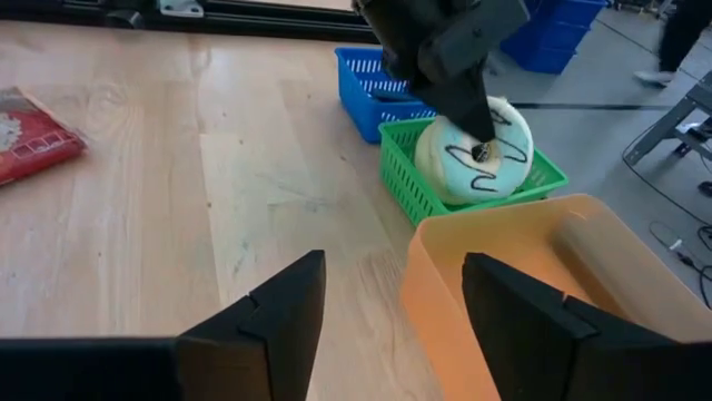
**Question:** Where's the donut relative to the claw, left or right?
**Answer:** Right.

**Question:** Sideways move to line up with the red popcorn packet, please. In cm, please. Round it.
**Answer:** Left 25 centimetres.

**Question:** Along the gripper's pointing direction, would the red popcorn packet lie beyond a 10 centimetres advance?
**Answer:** Yes.

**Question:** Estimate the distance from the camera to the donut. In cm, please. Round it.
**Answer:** 28 centimetres.

